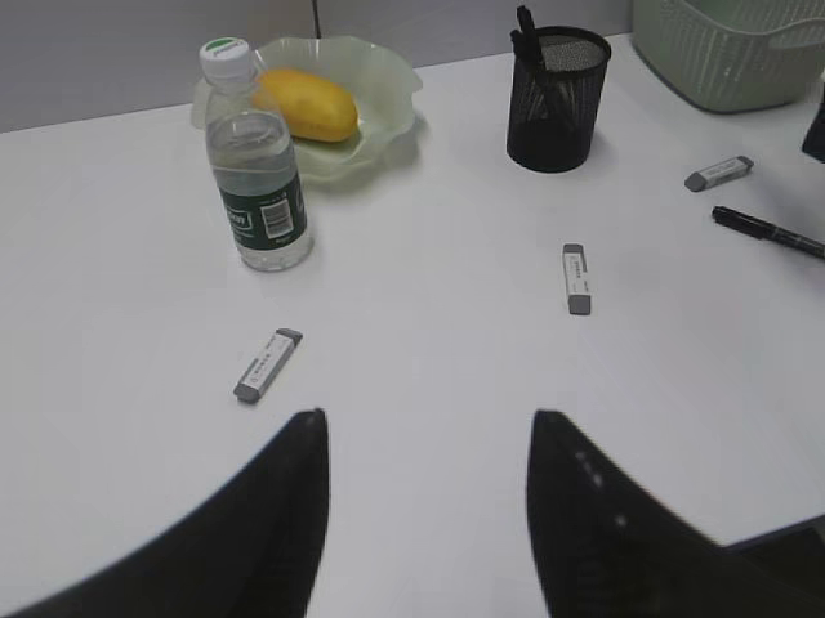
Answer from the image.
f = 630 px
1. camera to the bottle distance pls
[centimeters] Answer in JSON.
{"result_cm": 43}
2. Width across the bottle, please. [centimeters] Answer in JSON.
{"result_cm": 6}
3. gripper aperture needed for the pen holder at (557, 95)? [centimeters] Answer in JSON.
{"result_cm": 7}
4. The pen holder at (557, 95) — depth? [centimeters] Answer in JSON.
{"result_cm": 53}
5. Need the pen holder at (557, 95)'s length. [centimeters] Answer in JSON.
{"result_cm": 12}
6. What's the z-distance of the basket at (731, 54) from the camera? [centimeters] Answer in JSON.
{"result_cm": 58}
